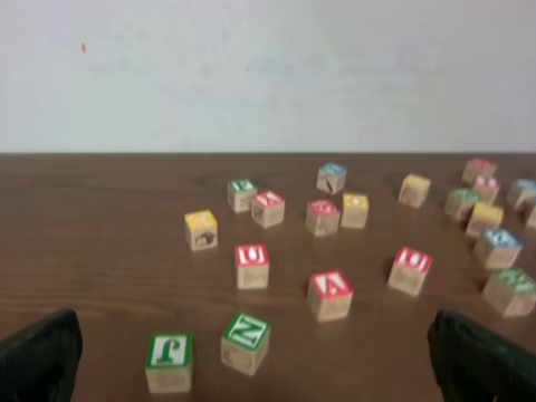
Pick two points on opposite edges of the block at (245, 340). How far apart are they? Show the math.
True size ≈ 4.2 cm
Opposite edges: (232, 368), (257, 318)
Apparent size = √((257 − 232)² + (368 − 318)²) = 56 px
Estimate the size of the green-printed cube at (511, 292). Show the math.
True size ≈ 4.3 cm
Opposite edges: (496, 310), (527, 274)
Apparent size = √((527 − 496)² + (310 − 274)²) = 48 px
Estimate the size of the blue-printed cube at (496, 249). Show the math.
True size ≈ 4.8 cm
Opposite edges: (487, 268), (506, 230)
Apparent size = √((506 − 487)² + (268 − 230)²) = 42 px
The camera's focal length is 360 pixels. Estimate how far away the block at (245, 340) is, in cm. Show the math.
Distance = focal length × true size ÷ apparent size = 360 × 4.2 ÷ 56 = 27.0 cm
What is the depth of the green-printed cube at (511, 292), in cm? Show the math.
Distance = focal length × true size ÷ apparent size = 360 × 4.3 ÷ 48 = 32.2 cm
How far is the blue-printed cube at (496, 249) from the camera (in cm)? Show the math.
Distance = focal length × true size ÷ apparent size = 360 × 4.8 ÷ 42 = 41.1 cm
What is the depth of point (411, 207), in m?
0.49
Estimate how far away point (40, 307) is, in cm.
32.8
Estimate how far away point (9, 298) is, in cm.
33.6
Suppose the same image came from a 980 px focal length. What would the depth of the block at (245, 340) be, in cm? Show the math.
Distance = focal length × true size ÷ apparent size = 980 × 4.2 ÷ 56 = 73.5 cm
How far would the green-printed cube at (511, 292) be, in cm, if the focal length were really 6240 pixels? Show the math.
Distance = focal length × true size ÷ apparent size = 6240 × 4.3 ÷ 48 = 559.0 cm
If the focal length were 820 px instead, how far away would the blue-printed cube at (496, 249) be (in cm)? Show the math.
Distance = focal length × true size ÷ apparent size = 820 × 4.8 ÷ 42 = 93.7 cm
